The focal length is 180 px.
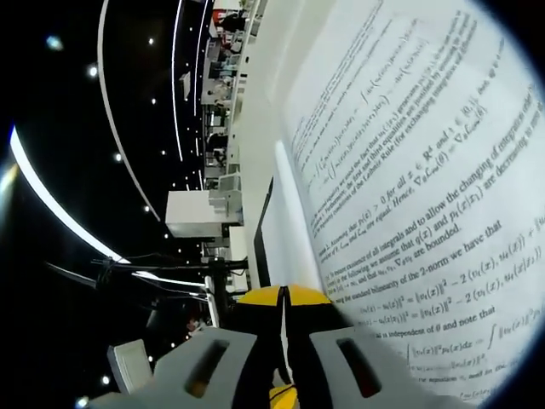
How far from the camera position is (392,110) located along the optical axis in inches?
1.88

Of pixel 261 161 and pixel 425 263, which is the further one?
pixel 261 161

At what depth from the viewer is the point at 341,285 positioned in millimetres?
80

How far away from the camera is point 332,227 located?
8.9 centimetres

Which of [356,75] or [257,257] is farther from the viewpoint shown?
[257,257]

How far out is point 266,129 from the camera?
0.912 ft

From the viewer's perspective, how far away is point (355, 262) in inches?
2.80

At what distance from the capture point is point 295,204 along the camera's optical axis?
0.136 metres

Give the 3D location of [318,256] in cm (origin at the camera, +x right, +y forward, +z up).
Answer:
(2.3, 10.3, -2.9)

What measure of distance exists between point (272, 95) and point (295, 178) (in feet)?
0.622

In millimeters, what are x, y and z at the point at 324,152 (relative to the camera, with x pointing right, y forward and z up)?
(24, 93, 30)

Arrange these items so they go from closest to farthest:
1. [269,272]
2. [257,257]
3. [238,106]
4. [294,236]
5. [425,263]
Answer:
[425,263] → [294,236] → [269,272] → [257,257] → [238,106]

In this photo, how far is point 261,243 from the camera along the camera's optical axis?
322mm

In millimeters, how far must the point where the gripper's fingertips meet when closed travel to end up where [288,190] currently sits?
80

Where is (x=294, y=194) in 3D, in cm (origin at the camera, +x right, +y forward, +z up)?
(1.1, 13.8, 1.0)

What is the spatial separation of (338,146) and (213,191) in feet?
12.888

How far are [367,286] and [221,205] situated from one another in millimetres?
3956

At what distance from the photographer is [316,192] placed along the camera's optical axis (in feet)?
0.342

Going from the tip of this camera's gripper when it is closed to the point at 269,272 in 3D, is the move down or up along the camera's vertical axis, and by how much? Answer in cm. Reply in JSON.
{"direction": "down", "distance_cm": 3.8}

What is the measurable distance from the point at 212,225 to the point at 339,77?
170.25 inches

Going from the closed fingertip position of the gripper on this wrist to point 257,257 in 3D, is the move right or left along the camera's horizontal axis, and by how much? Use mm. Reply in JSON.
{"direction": "left", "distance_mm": 52}

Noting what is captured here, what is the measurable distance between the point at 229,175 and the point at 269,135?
294.6 cm

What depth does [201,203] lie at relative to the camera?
4103mm

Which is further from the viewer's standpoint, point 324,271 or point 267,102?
point 267,102

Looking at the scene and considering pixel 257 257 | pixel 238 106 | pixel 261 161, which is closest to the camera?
pixel 261 161

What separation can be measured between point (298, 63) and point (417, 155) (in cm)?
17.1

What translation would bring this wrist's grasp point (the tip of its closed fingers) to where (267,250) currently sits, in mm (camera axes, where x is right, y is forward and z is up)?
(-23, 147, -3)
